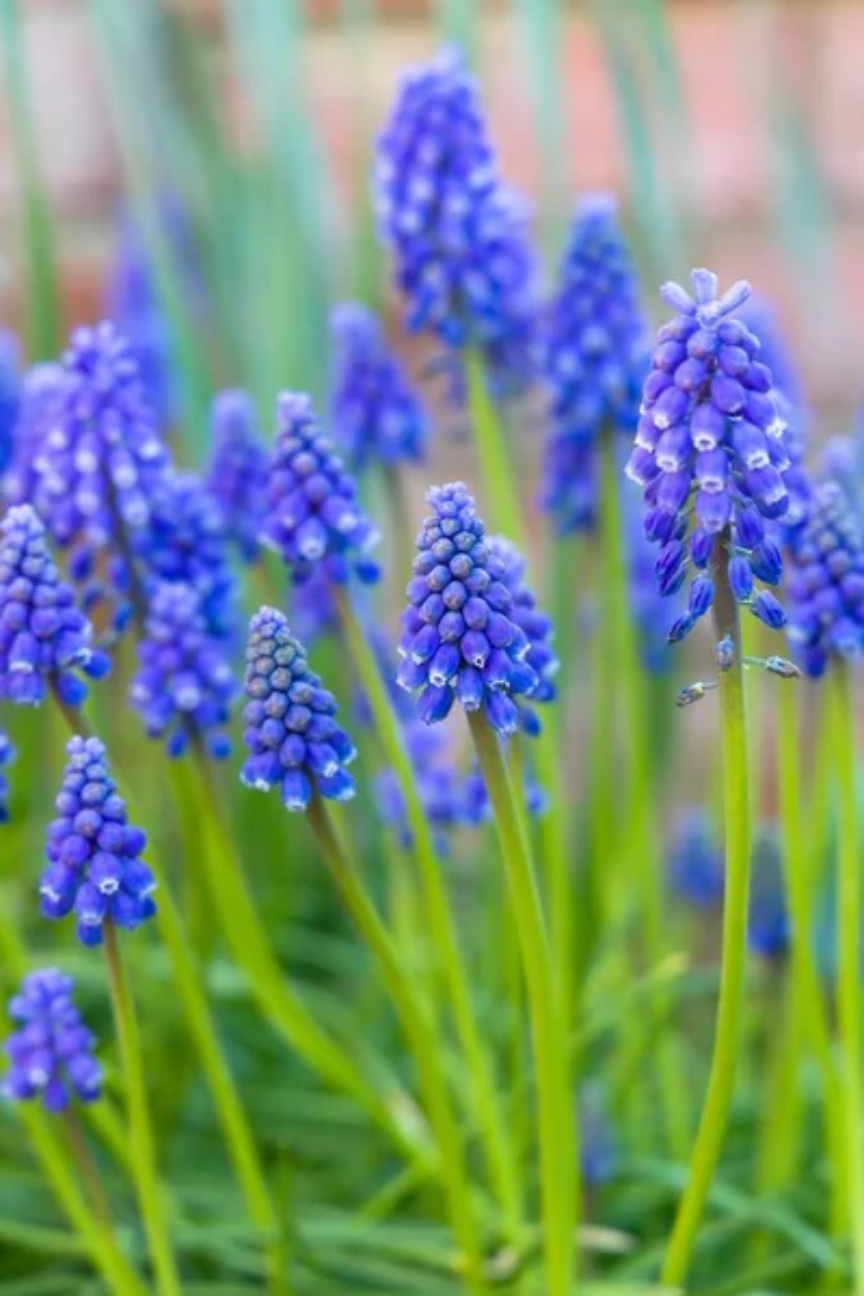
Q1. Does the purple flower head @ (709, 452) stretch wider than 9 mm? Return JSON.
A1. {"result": true}

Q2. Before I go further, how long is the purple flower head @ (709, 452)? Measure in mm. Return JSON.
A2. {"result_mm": 43}

